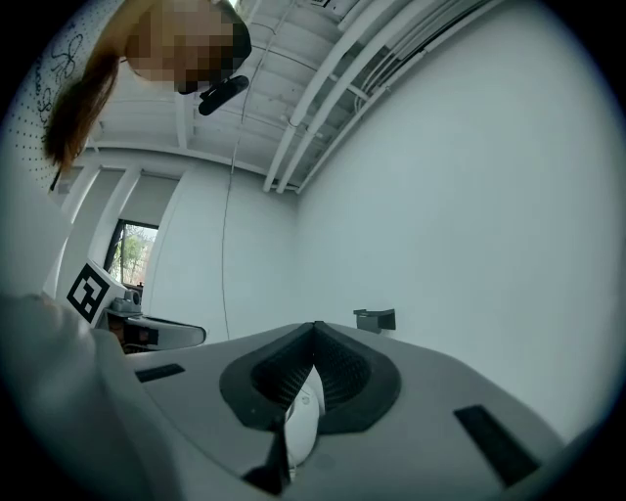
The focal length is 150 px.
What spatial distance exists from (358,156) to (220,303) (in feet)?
5.700

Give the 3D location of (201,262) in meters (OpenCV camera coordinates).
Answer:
(-1.088, 0.134, 1.226)

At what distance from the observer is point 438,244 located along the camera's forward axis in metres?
0.480

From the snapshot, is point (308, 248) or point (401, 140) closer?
point (401, 140)

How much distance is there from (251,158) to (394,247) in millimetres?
1928

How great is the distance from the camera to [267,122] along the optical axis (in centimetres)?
127.4

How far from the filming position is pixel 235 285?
1318 mm

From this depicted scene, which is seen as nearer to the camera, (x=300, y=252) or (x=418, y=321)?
(x=418, y=321)

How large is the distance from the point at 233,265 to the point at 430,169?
167.5 centimetres

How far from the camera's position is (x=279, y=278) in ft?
5.093

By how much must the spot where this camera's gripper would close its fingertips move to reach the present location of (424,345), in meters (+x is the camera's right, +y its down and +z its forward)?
(0.447, 0.330, 0.331)

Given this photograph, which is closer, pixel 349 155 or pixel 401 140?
pixel 401 140

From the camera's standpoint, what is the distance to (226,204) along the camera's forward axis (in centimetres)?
153.8

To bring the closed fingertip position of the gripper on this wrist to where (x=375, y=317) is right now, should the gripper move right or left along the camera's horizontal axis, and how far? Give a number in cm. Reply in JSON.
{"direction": "right", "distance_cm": 27.1}

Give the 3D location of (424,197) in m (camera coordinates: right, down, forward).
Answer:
(0.496, -0.232, 0.552)

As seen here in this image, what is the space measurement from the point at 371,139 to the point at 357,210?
0.568m

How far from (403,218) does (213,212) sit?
1.748m

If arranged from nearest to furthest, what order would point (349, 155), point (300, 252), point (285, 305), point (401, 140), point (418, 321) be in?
point (418, 321) → point (401, 140) → point (349, 155) → point (285, 305) → point (300, 252)

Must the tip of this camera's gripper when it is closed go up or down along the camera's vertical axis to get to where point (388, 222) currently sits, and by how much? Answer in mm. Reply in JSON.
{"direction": "up", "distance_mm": 190}

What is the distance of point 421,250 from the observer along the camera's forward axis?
1.784 ft

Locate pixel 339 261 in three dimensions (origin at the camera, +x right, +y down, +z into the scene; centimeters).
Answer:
(18.4, 8.9, 101.4)

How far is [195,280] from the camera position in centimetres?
115.0

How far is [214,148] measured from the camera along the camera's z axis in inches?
56.83

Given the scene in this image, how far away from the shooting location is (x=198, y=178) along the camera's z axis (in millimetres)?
1441

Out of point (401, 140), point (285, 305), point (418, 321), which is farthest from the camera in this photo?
point (285, 305)

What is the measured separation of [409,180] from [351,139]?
31.92 inches

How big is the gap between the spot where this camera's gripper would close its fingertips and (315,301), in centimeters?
115.1
